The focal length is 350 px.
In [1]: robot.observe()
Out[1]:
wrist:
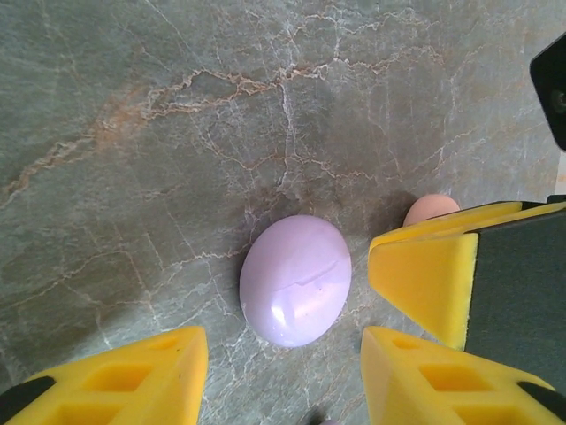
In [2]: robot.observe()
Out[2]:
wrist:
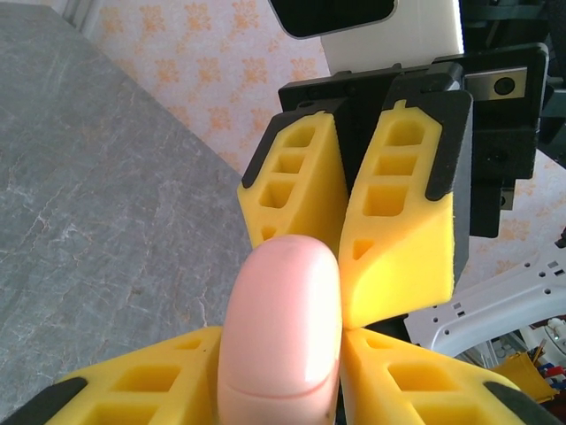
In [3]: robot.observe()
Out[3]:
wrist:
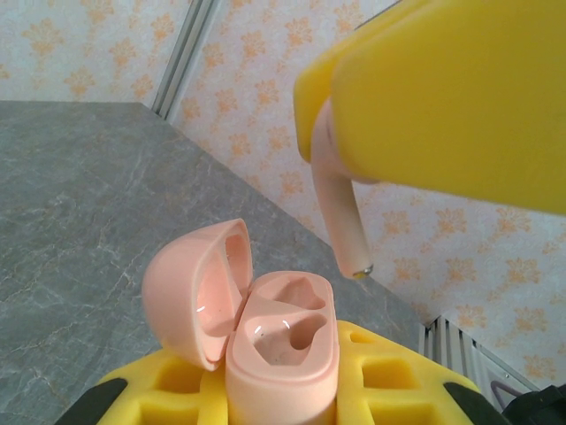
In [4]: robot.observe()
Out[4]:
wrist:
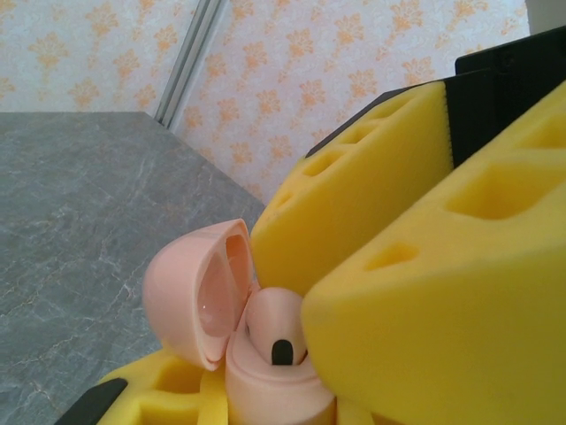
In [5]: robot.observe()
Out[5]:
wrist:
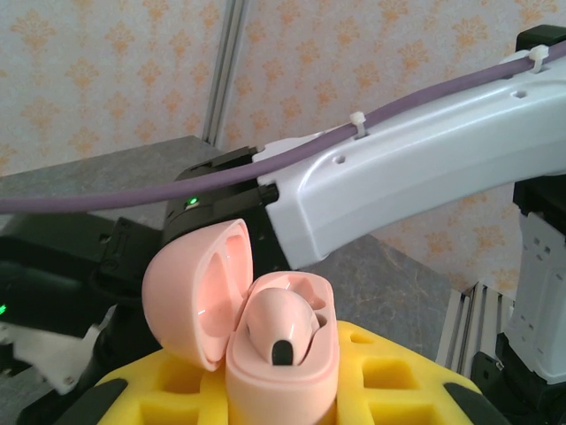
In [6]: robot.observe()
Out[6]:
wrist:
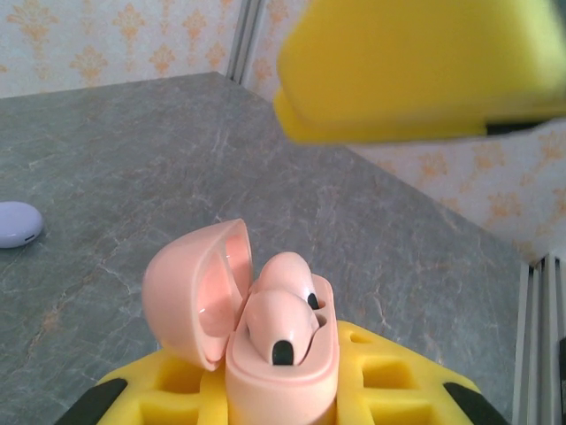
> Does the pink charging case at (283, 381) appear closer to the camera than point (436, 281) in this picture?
Yes
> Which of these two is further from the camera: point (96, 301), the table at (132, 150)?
The table at (132, 150)
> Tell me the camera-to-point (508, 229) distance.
Roughly 62.5 cm
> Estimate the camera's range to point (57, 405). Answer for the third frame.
Roughly 24.7 cm
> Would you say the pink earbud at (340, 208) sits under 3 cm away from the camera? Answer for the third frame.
No
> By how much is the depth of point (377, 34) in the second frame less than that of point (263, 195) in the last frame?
35.1 cm
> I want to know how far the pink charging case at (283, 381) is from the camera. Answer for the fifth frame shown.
Roughly 5.3 cm
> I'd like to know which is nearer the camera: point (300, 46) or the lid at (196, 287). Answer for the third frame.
The lid at (196, 287)
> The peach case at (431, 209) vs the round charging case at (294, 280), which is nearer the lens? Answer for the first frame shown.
The round charging case
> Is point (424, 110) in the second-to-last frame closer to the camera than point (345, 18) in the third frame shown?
Yes
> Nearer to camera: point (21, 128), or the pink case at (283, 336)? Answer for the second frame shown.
The pink case at (283, 336)
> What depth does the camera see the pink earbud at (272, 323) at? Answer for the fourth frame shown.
Roughly 6.4 cm
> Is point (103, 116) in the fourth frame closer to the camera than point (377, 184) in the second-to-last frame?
No
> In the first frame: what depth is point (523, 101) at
Roughly 32.3 cm
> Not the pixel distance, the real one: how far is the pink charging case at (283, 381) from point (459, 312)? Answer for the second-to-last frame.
Roughly 68.9 cm
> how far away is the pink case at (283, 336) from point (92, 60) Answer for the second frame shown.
Roughly 71.1 cm
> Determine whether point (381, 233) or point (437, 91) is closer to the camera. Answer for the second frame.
Point (381, 233)
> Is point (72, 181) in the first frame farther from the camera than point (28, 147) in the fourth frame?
No
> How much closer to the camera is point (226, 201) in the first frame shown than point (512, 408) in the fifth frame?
28.4 cm
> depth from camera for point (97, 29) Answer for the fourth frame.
Roughly 54.7 cm
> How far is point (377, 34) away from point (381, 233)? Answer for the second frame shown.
Roughly 8.5 cm
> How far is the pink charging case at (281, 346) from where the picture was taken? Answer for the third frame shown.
Roughly 6.9 cm
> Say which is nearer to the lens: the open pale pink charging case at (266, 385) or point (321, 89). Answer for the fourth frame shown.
The open pale pink charging case at (266, 385)
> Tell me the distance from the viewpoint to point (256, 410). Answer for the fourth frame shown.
Roughly 5.4 cm
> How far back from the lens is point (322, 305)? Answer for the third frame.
Roughly 8.0 cm
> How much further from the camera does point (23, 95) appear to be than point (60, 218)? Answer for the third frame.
Roughly 13.9 cm
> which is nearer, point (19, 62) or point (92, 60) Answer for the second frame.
Point (19, 62)
